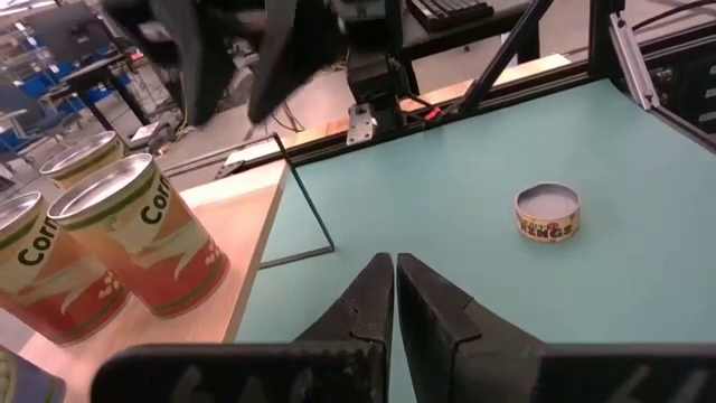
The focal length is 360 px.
Can you see whether point 45,134 or point 60,373 is farther from the camera?
=> Point 45,134.
Point 123,47 nearer to the lens than point 530,246?
=> No.
From this vantage point, how far off is point 212,74, in cm?
=> 21.4 centimeters.
i need the depth for point 67,29
[cm]
=> 343.8 centimeters.
Point 369,125 and point 45,134: distance, in cm?
=> 554.1 centimeters.
Depth to point 369,125, please. [cm]
=> 69.8 centimeters.
